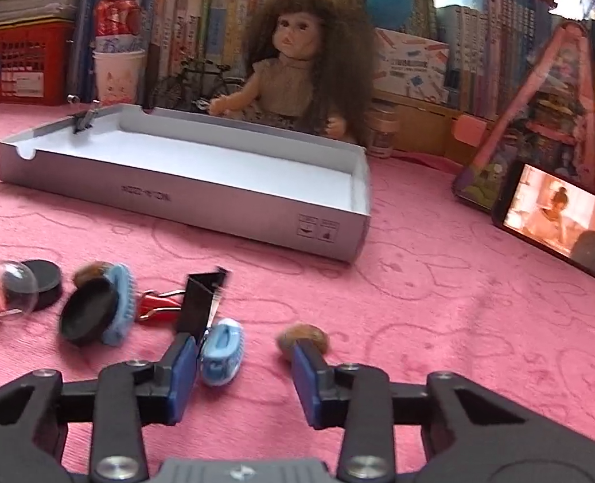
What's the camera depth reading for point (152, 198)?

Its depth is about 28.8 cm.

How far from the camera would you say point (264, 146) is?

It's roughly 49.2 cm from the lens.

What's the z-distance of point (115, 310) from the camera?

Approximately 16.8 cm.

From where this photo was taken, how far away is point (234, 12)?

Somewhere near 62.1 cm.

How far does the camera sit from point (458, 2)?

I'd estimate 63.4 cm.

